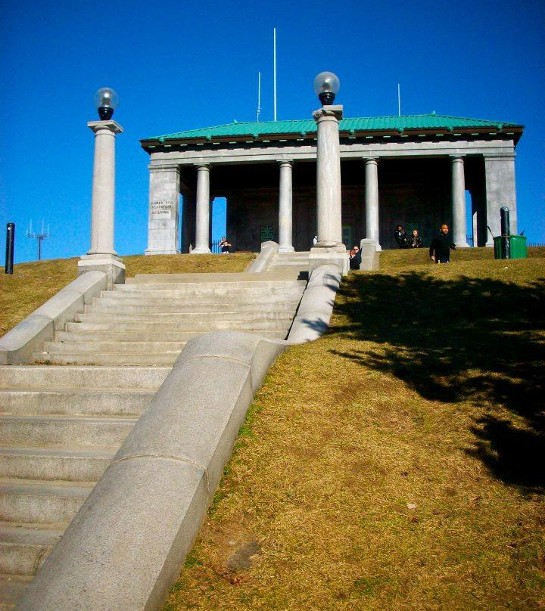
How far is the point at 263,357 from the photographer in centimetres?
581

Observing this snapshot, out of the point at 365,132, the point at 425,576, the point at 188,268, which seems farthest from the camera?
the point at 365,132

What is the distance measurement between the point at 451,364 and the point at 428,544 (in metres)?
3.17

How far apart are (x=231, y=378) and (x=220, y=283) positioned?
669cm

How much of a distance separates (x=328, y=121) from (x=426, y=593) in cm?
1078

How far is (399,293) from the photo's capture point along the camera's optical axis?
10.3 metres

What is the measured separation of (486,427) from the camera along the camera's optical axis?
5.02 metres

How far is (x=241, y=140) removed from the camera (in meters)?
31.2

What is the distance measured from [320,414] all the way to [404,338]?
9.52 ft

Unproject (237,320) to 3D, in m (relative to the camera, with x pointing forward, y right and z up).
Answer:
(9.50, -0.61, -0.26)

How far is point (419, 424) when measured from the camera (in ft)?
16.8

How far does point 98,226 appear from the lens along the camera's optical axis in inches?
478

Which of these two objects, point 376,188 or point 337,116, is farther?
point 376,188

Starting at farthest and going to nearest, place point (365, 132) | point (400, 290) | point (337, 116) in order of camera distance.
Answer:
1. point (365, 132)
2. point (337, 116)
3. point (400, 290)

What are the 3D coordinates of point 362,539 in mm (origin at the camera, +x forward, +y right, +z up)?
(3668, 602, -1573)

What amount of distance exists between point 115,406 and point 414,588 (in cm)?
352

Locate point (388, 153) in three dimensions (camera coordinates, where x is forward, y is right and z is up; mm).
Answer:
(30828, 6555, 8563)

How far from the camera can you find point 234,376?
489 centimetres

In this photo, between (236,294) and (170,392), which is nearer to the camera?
(170,392)

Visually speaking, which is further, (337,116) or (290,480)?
(337,116)

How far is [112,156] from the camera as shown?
40.3ft

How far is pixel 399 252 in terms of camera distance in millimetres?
21906

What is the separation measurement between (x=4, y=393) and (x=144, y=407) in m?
1.65
